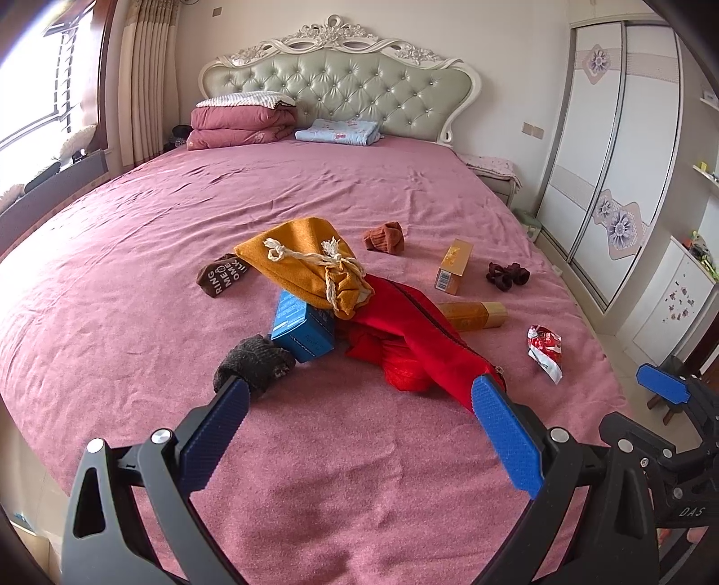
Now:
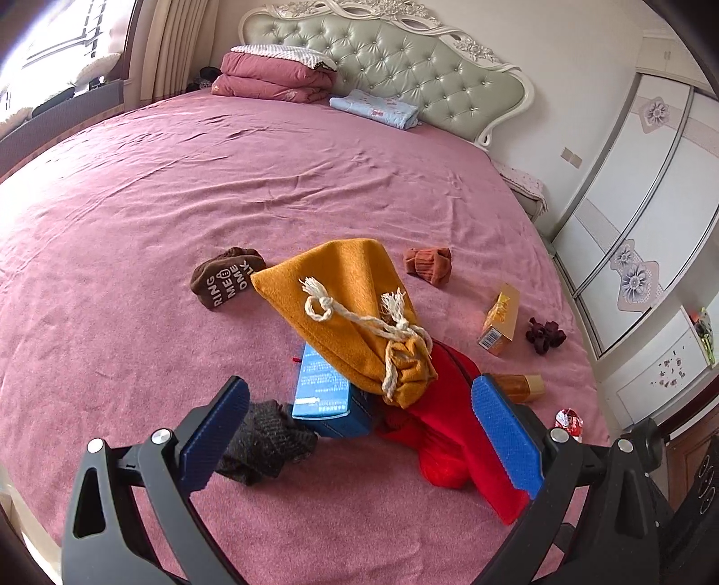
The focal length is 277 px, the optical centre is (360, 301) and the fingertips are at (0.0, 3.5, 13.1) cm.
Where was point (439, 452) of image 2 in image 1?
[396, 357]
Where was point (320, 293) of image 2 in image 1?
[275, 244]
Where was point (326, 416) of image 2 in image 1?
[292, 328]
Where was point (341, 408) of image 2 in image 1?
[301, 319]
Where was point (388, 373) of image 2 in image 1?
[328, 285]
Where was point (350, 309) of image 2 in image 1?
[297, 252]
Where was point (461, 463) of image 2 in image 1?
[416, 362]
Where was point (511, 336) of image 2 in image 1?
[461, 273]
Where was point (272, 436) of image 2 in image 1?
[255, 350]
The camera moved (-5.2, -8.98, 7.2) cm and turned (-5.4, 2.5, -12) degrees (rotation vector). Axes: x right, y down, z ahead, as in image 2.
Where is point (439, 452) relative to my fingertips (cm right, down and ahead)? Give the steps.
Match in image 1: (396, 357)
Lens distortion: too large to triangulate
Depth ≈ 19.8 cm
Right of the camera ≈ 6.5 cm
Down from the camera ≈ 12.5 cm
From the fingertips = (right, down, depth) - fingertips = (6.5, 12.5, 19.8) - (0.0, 3.5, 13.1) = (6.5, 9.0, 6.7) cm
Between the fingers? no
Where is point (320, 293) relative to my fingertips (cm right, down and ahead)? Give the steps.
Match in image 1: (275, 244)
Lens distortion: small
With the camera's turn undone = (275, 244) rotated by (5.4, -2.5, 12) degrees = (276, 197)
Parallax in y = 197 - 293 = -96 px
Pixels from centre = 197 - 301 = -104 px
Depth = (focal length × move down - pixels from centre × move ahead) / parallax = (277 × (-8.98) - (-104) × 7.2) / (-96) = (-2487.46 - (-748.8)) / (-96) = -1738.66 / (-96) = 18.1 cm
Right of the camera = (x - centre x) × depth / focal length = (320 - 360) × 18.1 / 277 = -2.6 cm
Down from the camera = (y - centre y) × depth / focal length = (293 - 301) × 18.1 / 277 = -0.5 cm
From the fingertips = (right, down, depth) - fingertips = (-2.6, -0.5, 18.1) - (0.0, 3.5, 13.1) = (-2.6, -4.0, 5.0) cm
Between the fingers? no
